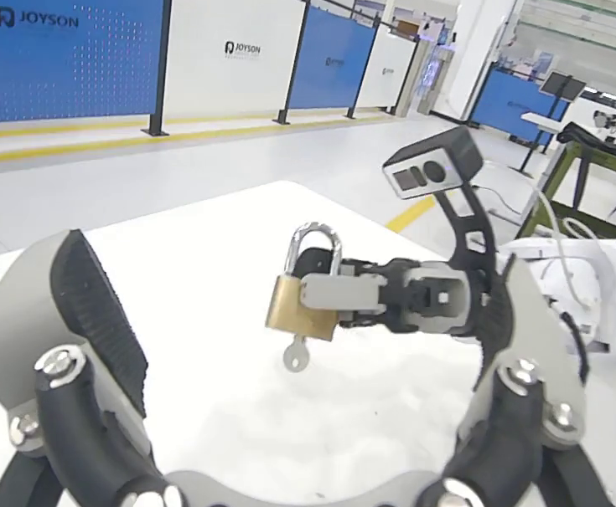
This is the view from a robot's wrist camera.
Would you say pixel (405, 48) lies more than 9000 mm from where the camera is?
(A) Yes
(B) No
(B)
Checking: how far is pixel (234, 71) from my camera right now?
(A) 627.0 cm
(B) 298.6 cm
(B)
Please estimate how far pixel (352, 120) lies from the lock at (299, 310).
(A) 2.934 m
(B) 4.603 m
(B)
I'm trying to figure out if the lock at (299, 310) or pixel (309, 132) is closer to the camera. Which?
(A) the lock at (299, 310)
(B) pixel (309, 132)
(A)
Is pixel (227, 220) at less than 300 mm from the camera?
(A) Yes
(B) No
(B)
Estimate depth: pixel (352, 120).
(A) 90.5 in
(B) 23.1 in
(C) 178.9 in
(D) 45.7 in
(C)
